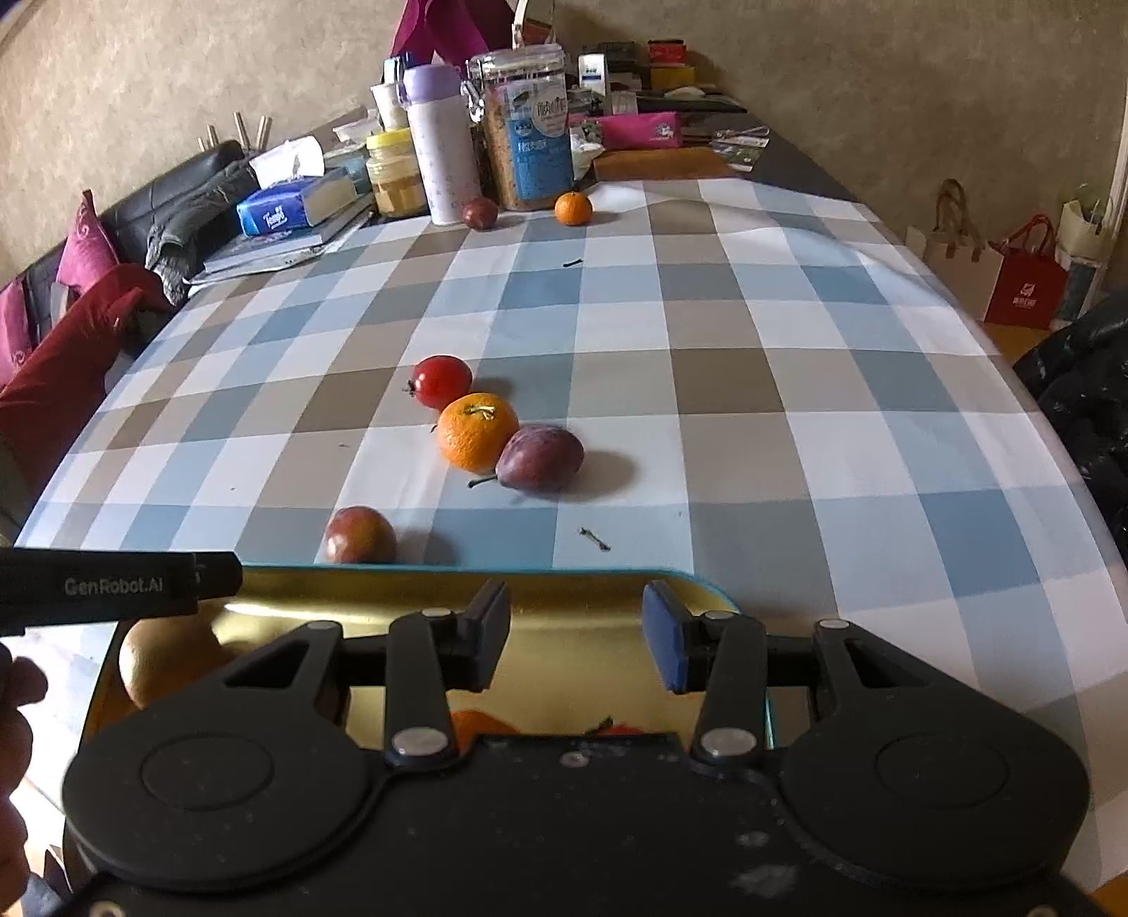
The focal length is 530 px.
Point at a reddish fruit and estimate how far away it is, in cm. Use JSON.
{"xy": [360, 535], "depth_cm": 22.2}
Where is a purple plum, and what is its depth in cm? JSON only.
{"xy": [540, 457], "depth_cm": 24.3}
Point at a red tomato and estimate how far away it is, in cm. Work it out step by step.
Pixel: (443, 379)
Endpoints: (414, 397), (466, 363)
Size in pixels = √((466 − 414)² + (397 − 363)²) = 62 px
Actual size ≈ 3.7 cm
Depth = focal length × actual size / size in pixels = 530 × 3.7 / 62 = 31.6 cm
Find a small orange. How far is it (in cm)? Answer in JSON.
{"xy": [573, 209], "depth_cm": 47.9}
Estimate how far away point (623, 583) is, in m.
0.193
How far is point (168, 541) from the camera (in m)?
0.266
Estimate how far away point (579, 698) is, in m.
0.190
